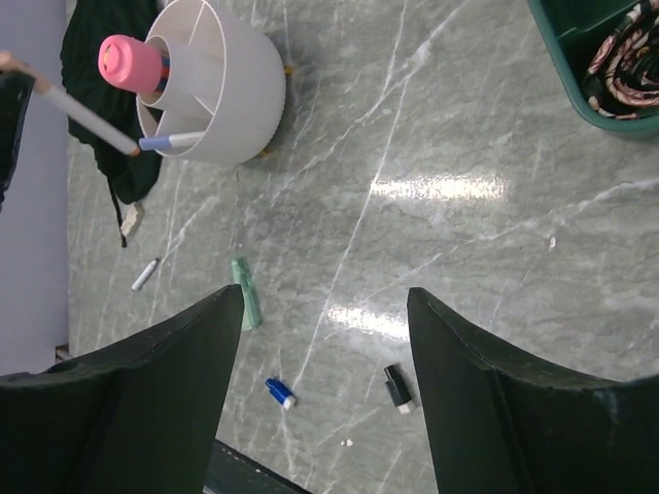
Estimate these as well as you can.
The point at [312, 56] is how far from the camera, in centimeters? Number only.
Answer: 40.6
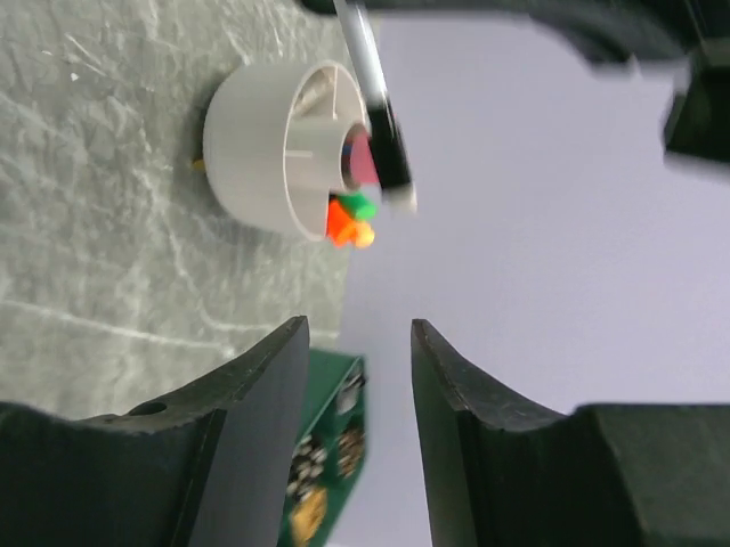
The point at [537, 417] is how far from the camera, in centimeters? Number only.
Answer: 6.9
